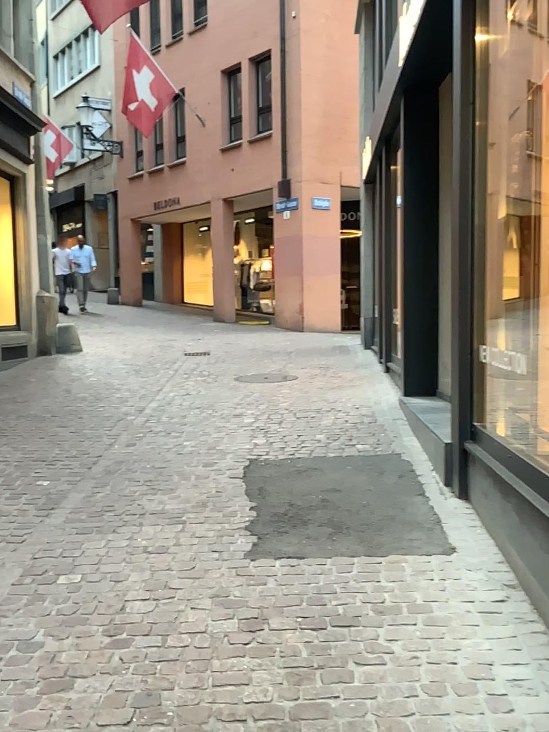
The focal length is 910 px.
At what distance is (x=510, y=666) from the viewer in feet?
9.25

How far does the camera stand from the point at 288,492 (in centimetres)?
499

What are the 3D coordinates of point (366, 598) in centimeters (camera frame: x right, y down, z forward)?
(35, 88, 343)

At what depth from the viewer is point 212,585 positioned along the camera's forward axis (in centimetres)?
363

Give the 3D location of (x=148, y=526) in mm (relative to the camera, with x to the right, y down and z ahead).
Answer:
(-616, 785, 4463)

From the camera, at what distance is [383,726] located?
2.49m

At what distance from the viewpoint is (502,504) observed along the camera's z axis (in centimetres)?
383

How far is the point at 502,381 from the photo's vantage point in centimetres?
389

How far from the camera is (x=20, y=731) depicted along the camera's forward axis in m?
2.54

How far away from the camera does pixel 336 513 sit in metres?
4.55

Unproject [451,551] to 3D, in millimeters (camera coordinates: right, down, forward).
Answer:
(767, 807, 3930)

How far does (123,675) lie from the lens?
286 cm
